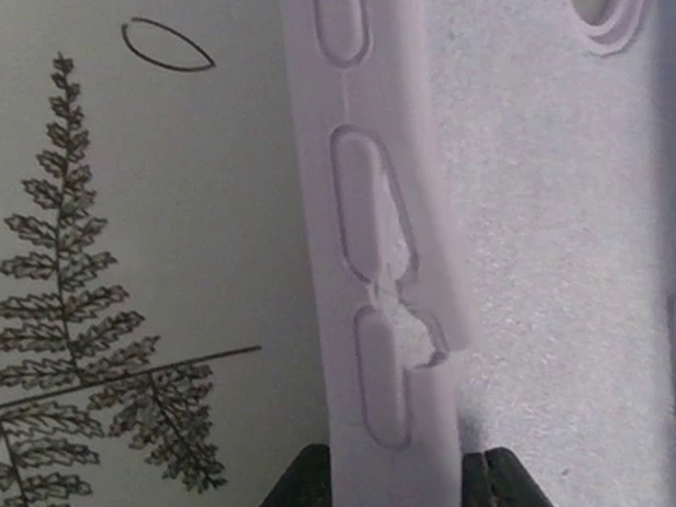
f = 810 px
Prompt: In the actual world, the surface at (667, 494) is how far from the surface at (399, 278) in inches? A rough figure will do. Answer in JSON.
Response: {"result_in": 3}

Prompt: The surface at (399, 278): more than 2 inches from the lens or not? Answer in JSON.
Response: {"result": true}

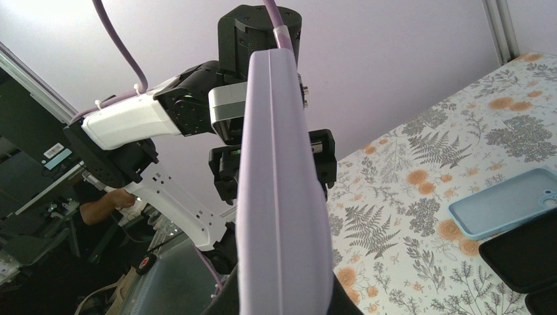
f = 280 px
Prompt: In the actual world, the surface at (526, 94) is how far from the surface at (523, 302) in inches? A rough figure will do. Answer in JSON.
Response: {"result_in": 17}

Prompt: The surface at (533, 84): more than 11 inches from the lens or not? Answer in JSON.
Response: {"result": true}

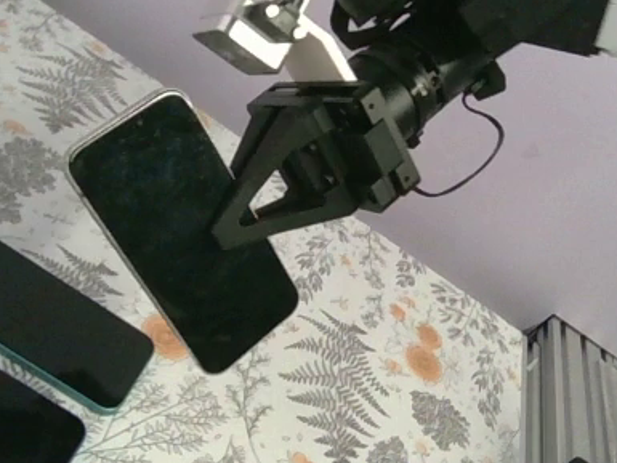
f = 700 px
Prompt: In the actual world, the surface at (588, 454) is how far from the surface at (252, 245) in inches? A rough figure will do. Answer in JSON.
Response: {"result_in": 18}

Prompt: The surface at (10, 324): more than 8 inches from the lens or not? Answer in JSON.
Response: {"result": true}

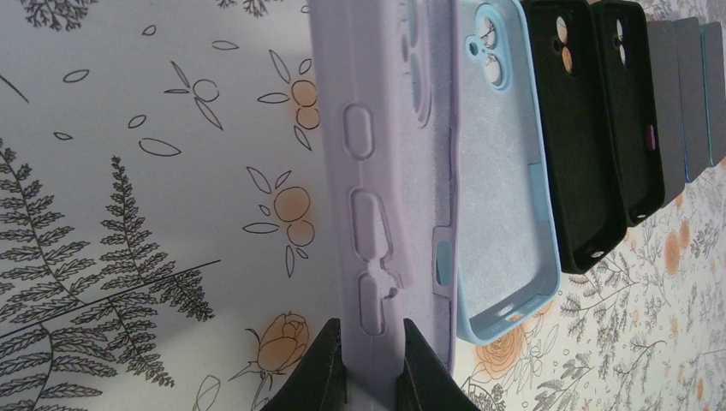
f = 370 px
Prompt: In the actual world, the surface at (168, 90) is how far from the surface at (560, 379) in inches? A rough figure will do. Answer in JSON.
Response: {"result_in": 10}

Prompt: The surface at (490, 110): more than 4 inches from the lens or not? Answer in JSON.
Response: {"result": true}

